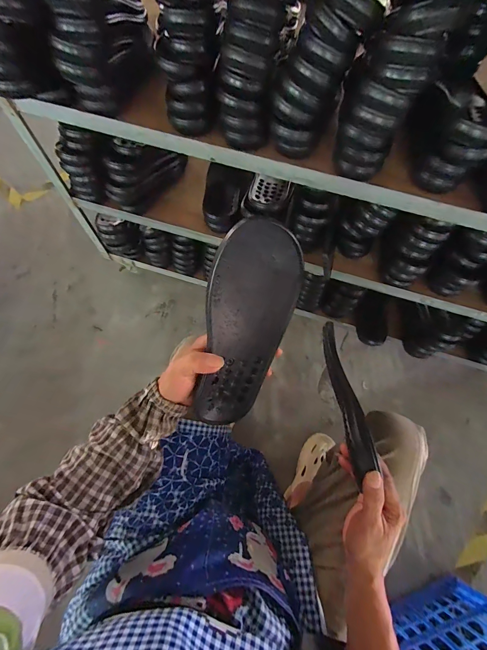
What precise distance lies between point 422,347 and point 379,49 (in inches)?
26.79

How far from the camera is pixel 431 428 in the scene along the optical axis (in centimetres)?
92.3

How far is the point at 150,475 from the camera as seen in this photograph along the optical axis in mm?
394

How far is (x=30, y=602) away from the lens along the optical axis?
25.5 centimetres

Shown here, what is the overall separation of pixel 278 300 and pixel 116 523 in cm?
40.7

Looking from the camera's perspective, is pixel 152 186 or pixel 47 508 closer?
pixel 47 508

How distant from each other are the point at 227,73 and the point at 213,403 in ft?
1.60

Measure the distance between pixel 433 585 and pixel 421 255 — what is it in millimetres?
869

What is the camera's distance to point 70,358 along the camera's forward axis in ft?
3.39

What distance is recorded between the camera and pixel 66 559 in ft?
1.00

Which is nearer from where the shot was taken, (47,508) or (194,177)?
(47,508)

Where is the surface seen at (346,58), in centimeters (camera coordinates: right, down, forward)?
(13.9, -36.0, 38.7)

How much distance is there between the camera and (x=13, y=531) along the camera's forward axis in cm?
29.8

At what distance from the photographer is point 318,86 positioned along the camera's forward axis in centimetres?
41.6

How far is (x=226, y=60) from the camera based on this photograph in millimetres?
421

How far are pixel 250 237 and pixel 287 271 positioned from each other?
0.06 metres

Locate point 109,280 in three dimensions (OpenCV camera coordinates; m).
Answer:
(-0.522, -0.174, 1.116)

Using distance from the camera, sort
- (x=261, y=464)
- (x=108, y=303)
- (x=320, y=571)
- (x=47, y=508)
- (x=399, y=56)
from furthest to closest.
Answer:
(x=108, y=303)
(x=261, y=464)
(x=320, y=571)
(x=399, y=56)
(x=47, y=508)

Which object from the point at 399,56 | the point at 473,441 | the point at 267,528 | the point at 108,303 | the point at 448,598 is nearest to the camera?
the point at 399,56

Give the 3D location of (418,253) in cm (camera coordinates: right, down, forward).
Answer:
(37.1, -15.2, 60.5)

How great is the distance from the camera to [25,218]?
1228 millimetres

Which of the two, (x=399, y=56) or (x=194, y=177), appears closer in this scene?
(x=399, y=56)

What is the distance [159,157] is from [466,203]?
2.039ft
